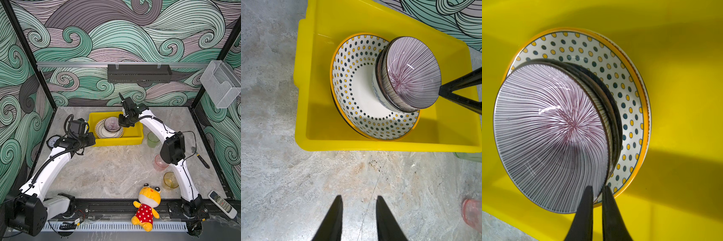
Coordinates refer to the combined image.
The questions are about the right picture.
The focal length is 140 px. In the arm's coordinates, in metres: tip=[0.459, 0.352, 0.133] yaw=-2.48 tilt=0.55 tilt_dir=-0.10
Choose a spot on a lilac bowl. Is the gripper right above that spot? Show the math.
Lilac bowl: at (550, 136)
Going straight down, the gripper lands at: (603, 180)
Error right in the picture ≈ -0.070 m
Error up in the picture ≈ 0.019 m
Picture right, in the arm's axes = (cos(yaw), sin(yaw)) = (cos(-2.48), sin(-2.48)) = (-0.789, -0.614)
Picture up, in the arm's axes = (-sin(yaw), cos(yaw)) = (0.614, -0.789)
Move = error right × picture right + error up × picture up = -0.070 × (-0.789, -0.614) + 0.019 × (0.614, -0.789) = (0.067, 0.028) m
Goal = tip + move = (0.459, 0.352) + (0.067, 0.028) = (0.526, 0.380) m
Distance to move = √(0.067² + 0.028²) = 0.073 m
Lined up (within 0.02 m)? 0.073 ≥ 0.02, so no
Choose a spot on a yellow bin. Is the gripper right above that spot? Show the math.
Yellow bin: at (695, 53)
Going straight down, the gripper lands at: (603, 180)
Error right in the picture ≈ 0.073 m
Error up in the picture ≈ 0.104 m
Picture right, in the arm's axes = (cos(yaw), sin(yaw)) = (cos(-2.48), sin(-2.48)) = (-0.789, -0.614)
Picture up, in the arm's axes = (-sin(yaw), cos(yaw)) = (0.614, -0.789)
Move = error right × picture right + error up × picture up = 0.073 × (-0.789, -0.614) + 0.104 × (0.614, -0.789) = (0.006, -0.127) m
Goal = tip + move = (0.459, 0.352) + (0.006, -0.127) = (0.465, 0.225) m
Distance to move = √(0.006² + (-0.127)²) = 0.127 m
Lined up (within 0.02 m)? 0.127 ≥ 0.02, so no
